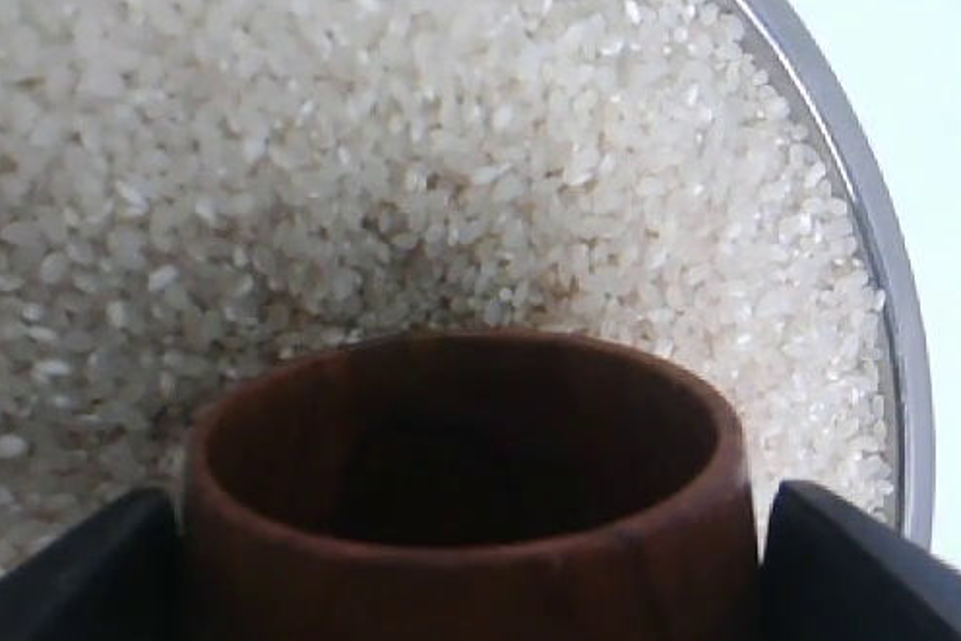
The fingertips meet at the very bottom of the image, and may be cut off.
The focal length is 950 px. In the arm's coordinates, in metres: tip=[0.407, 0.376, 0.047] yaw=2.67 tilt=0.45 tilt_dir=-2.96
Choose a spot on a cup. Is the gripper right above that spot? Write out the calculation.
Cup: pixel (469, 618)
Where the gripper would land: (471, 612)
Gap right in the picture ~ -0.014 m
Gap up in the picture ~ 0.013 m
Picture right, in the arm's axes = (cos(yaw), sin(yaw)) = (cos(2.67), sin(2.67)) = (-0.891, 0.454)
Picture up, in the arm's axes = (-sin(yaw), cos(yaw)) = (-0.454, -0.891)
Move = gap right * picture right + gap up * picture up = -0.014 * (-0.891, 0.454) + 0.013 * (-0.454, -0.891) = (0.007, -0.018) m
Goal = tip + move = (0.407, 0.376) + (0.007, -0.018) = (0.414, 0.358) m
Distance to move = sqrt(0.007**2 + (-0.018)**2) = 0.019 m
Lined up (within 0.02 m)? 0.019 < 0.02, so yes
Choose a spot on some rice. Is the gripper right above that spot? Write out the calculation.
Rice: pixel (229, 152)
Where the gripper would land: (471, 612)
Gap right in the picture ~ -0.026 m
Gap up in the picture ~ 0.057 m
Picture right, in the arm's axes = (cos(yaw), sin(yaw)) = (cos(2.67), sin(2.67)) = (-0.891, 0.454)
Picture up, in the arm's axes = (-sin(yaw), cos(yaw)) = (-0.454, -0.891)
Move = gap right * picture right + gap up * picture up = -0.026 * (-0.891, 0.454) + 0.057 * (-0.454, -0.891) = (-0.003, -0.063) m
Goal = tip + move = (0.407, 0.376) + (-0.003, -0.063) = (0.404, 0.313) m
Distance to move = sqrt((-0.003)**2 + (-0.063)**2) = 0.063 m
Lined up (within 0.02 m)? 0.063 >= 0.02, so no
